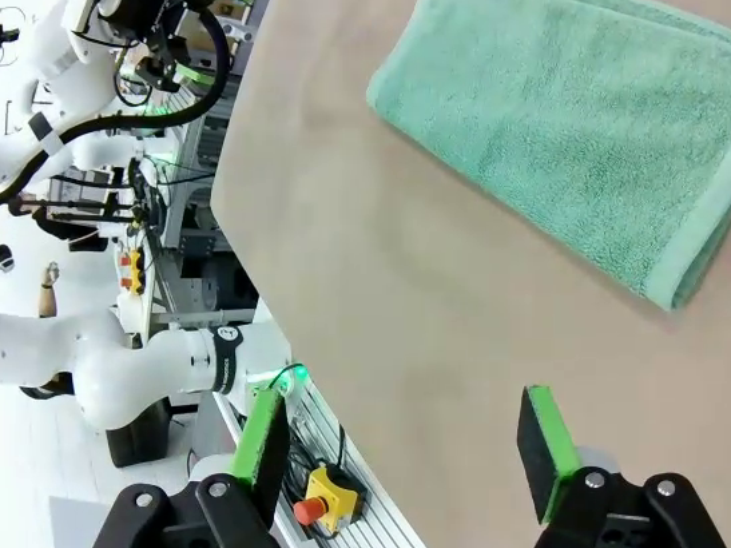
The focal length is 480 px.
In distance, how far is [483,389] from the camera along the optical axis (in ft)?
1.196

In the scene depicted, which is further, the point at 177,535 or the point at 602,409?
the point at 602,409

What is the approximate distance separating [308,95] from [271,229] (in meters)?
0.189

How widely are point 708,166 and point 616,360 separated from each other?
5.30 inches

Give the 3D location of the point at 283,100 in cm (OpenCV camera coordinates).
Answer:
(-11.7, -24.6, 65.5)

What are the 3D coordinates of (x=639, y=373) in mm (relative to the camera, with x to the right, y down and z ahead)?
(170, 61, 263)

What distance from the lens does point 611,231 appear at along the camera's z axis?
0.283m

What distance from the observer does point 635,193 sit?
269mm

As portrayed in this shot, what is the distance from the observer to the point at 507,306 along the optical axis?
351 millimetres

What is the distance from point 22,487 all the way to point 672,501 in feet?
10.358

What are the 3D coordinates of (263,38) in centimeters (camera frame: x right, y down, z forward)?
(-17.3, -39.5, 73.6)

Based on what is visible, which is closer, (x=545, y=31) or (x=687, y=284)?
(x=687, y=284)

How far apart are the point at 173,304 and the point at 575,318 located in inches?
81.95

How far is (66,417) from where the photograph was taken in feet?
8.976

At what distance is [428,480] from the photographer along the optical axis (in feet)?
1.336

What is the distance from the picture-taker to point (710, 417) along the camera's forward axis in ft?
0.730

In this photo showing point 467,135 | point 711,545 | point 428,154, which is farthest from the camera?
point 428,154

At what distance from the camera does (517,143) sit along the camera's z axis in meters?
0.343

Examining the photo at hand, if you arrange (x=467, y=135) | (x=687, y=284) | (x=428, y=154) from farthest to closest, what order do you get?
(x=428, y=154)
(x=467, y=135)
(x=687, y=284)

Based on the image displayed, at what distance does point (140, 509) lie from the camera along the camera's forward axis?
0.311 feet

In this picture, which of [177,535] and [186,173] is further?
[186,173]

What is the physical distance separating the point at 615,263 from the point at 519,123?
5.18 inches

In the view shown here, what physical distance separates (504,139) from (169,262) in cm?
209.0
